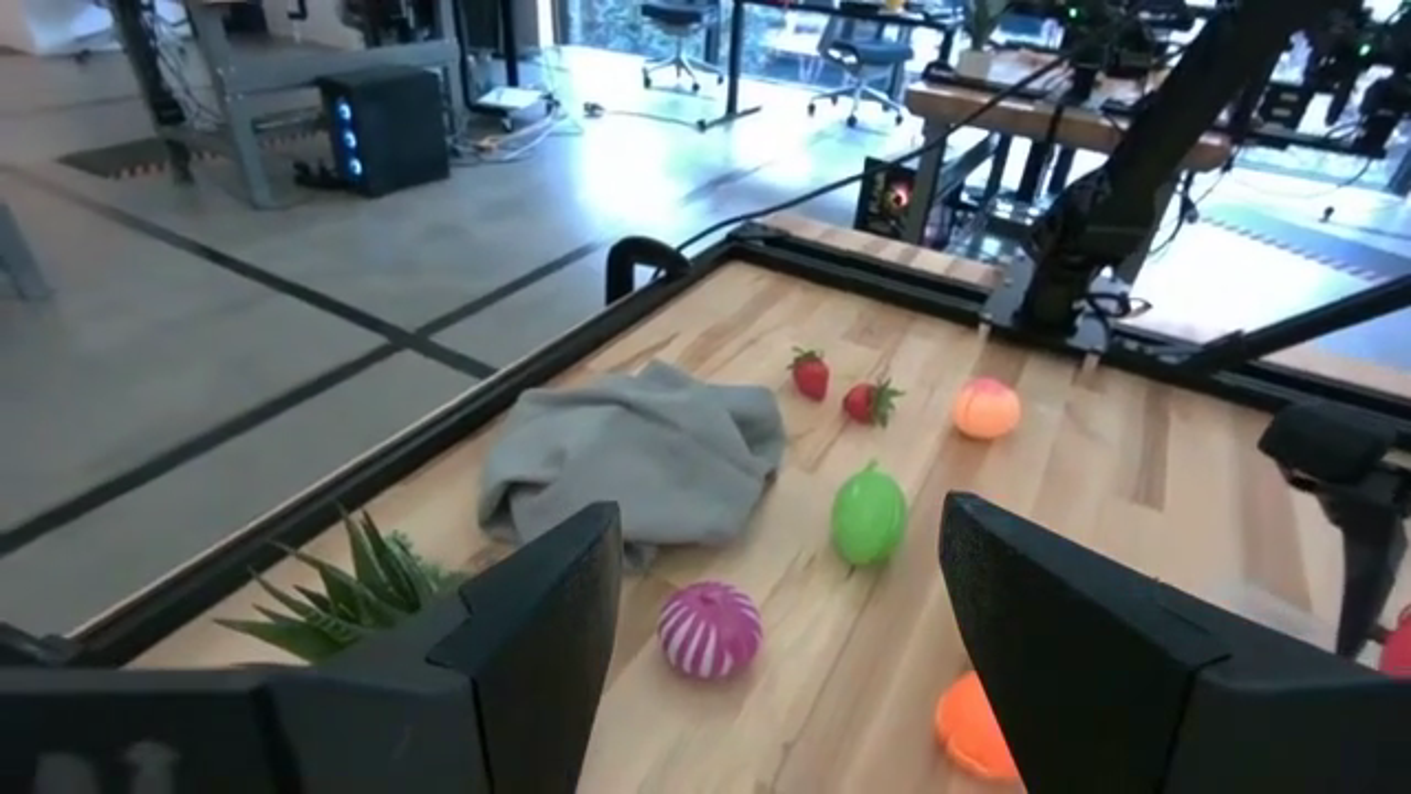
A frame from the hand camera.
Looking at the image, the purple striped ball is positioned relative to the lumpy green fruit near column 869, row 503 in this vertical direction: down.
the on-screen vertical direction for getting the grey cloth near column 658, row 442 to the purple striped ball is down
